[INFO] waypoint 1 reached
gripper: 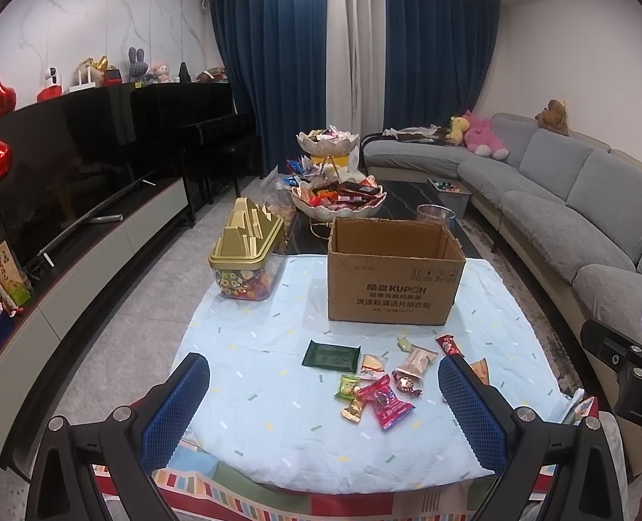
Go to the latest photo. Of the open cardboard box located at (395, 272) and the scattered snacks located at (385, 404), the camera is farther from the open cardboard box.
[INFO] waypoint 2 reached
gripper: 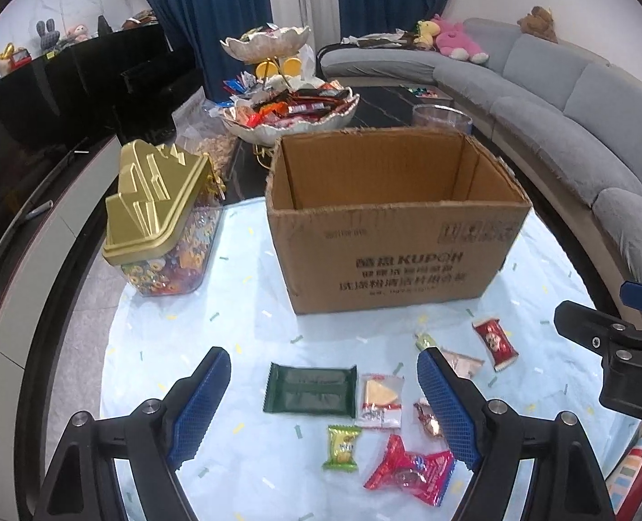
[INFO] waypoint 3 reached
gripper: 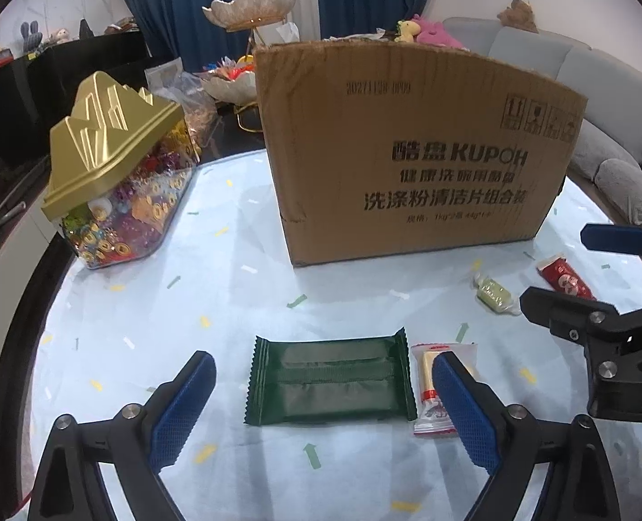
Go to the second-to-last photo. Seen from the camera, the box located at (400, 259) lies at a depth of 24.0 cm.
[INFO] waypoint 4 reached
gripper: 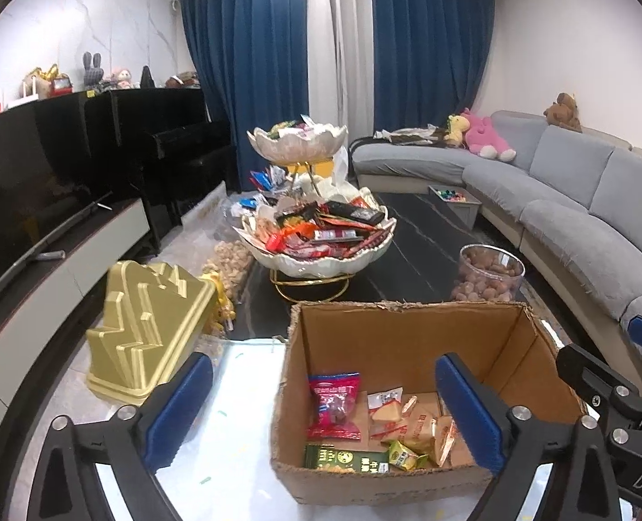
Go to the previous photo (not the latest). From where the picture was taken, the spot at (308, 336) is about 16.9 cm away.
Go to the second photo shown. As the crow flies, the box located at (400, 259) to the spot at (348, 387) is 13.1 cm.
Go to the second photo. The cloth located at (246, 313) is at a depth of 32.3 cm.
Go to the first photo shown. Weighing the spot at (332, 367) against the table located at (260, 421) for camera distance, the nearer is the table located at (260, 421).
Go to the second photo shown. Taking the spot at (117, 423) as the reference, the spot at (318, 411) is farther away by 17.8 cm.
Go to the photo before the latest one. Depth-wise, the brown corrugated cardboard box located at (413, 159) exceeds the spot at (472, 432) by 8.1 cm.
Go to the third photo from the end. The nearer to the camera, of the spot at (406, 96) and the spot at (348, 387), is the spot at (348, 387).
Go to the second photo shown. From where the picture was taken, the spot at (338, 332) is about 29.7 cm away.
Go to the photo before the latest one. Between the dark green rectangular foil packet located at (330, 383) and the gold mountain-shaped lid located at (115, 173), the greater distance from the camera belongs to the gold mountain-shaped lid.
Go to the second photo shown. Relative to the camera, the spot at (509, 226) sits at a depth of 20.8 cm.
